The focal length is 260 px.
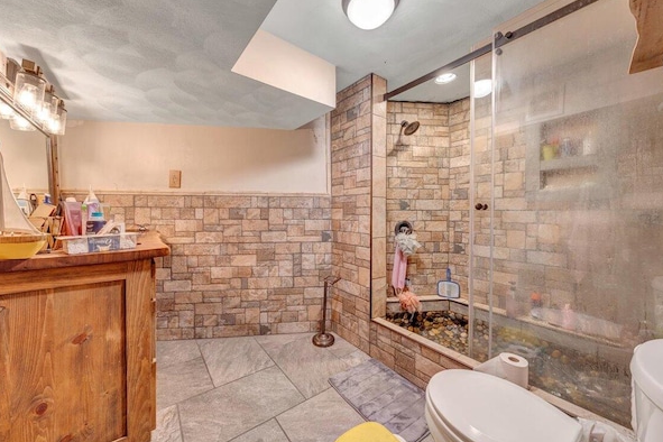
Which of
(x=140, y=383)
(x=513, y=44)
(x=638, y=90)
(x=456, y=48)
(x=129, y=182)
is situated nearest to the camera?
(x=140, y=383)

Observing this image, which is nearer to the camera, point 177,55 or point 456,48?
point 177,55

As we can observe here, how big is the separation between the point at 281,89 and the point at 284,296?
1950 millimetres

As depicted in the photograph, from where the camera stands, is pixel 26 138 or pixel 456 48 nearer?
pixel 26 138

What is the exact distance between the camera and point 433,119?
308 cm

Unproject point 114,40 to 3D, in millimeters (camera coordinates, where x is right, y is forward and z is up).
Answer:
(-1058, 1221, 880)

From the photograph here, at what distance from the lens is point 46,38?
118cm

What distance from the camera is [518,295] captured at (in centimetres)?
174

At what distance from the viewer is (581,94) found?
1455 mm

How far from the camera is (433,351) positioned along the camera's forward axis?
1838 mm

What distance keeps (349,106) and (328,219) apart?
117 cm

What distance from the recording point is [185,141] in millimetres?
2495

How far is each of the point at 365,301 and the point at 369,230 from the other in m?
0.65

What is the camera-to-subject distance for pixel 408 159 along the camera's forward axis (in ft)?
9.97

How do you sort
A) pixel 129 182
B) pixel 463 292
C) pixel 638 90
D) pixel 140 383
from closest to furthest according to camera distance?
pixel 140 383 < pixel 638 90 < pixel 129 182 < pixel 463 292

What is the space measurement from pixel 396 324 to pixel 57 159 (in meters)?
3.11

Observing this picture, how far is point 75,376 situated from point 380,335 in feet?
6.29

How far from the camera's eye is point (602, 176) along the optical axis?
1401 mm

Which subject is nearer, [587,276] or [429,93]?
[587,276]

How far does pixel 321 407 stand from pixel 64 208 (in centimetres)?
176

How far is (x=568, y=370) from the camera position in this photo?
1.51 meters

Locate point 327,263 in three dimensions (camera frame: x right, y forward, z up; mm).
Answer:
(-54, 2781, -448)

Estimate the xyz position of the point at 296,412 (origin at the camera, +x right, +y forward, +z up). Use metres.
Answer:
(-0.22, 1.65, -1.20)
